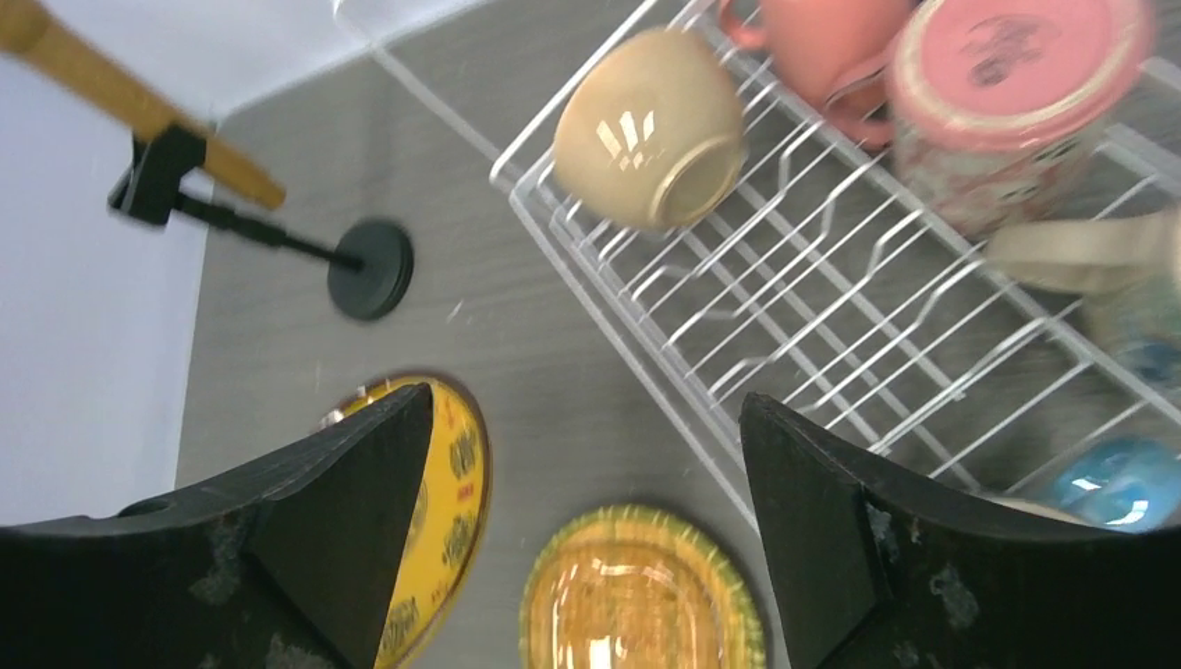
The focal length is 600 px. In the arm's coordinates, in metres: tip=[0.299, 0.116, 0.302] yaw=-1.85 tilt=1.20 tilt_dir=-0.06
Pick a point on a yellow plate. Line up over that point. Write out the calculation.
Yellow plate: pixel (637, 602)
Where the gripper would land: (801, 465)
Error right in the picture ≈ -0.115 m
Error up in the picture ≈ -0.091 m
Picture right, in the arm's axes = (cos(yaw), sin(yaw)) = (cos(-1.85), sin(-1.85)) = (-0.276, -0.961)
Picture up, in the arm's axes = (-sin(yaw), cos(yaw)) = (0.961, -0.276)
Move = error right × picture right + error up × picture up = -0.115 × (-0.276, -0.961) + (-0.091) × (0.961, -0.276) = (-0.056, 0.136) m
Goal = tip + move = (0.299, 0.116) + (-0.056, 0.136) = (0.243, 0.252) m
Distance to move = √((-0.056)² + 0.136²) = 0.147 m
Lined up already (within 0.02 m)? 0.147 ≥ 0.02, so no
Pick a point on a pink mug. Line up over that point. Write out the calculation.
Pink mug: pixel (826, 38)
Where the gripper would land: (801, 465)
Error right in the picture ≈ 0.054 m
Error up in the picture ≈ 0.208 m
Picture right, in the arm's axes = (cos(yaw), sin(yaw)) = (cos(-1.85), sin(-1.85)) = (-0.276, -0.961)
Picture up, in the arm's axes = (-sin(yaw), cos(yaw)) = (0.961, -0.276)
Move = error right × picture right + error up × picture up = 0.054 × (-0.276, -0.961) + 0.208 × (0.961, -0.276) = (0.185, -0.109) m
Goal = tip + move = (0.299, 0.116) + (0.185, -0.109) = (0.484, 0.007) m
Distance to move = √(0.185² + (-0.109)²) = 0.215 m
Lined up already (within 0.02 m)? 0.215 ≥ 0.02, so no
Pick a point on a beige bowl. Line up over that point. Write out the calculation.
Beige bowl: pixel (649, 152)
Where the gripper would land: (801, 465)
Error right in the picture ≈ -0.033 m
Error up in the picture ≈ 0.149 m
Picture right, in the arm's axes = (cos(yaw), sin(yaw)) = (cos(-1.85), sin(-1.85)) = (-0.276, -0.961)
Picture up, in the arm's axes = (-sin(yaw), cos(yaw)) = (0.961, -0.276)
Move = error right × picture right + error up × picture up = -0.033 × (-0.276, -0.961) + 0.149 × (0.961, -0.276) = (0.152, -0.009) m
Goal = tip + move = (0.299, 0.116) + (0.152, -0.009) = (0.451, 0.107) m
Distance to move = √(0.152² + (-0.009)²) = 0.152 m
Lined up already (within 0.02 m)? 0.152 ≥ 0.02, so no
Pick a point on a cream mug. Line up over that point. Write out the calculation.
Cream mug: pixel (1109, 261)
Where the gripper would land: (801, 465)
Error right in the picture ≈ 0.142 m
Error up in the picture ≈ 0.064 m
Picture right, in the arm's axes = (cos(yaw), sin(yaw)) = (cos(-1.85), sin(-1.85)) = (-0.276, -0.961)
Picture up, in the arm's axes = (-sin(yaw), cos(yaw)) = (0.961, -0.276)
Move = error right × picture right + error up × picture up = 0.142 × (-0.276, -0.961) + 0.064 × (0.961, -0.276) = (0.022, -0.154) m
Goal = tip + move = (0.299, 0.116) + (0.022, -0.154) = (0.321, -0.038) m
Distance to move = √(0.022² + (-0.154)²) = 0.156 m
Lined up already (within 0.02 m)? 0.156 ≥ 0.02, so no
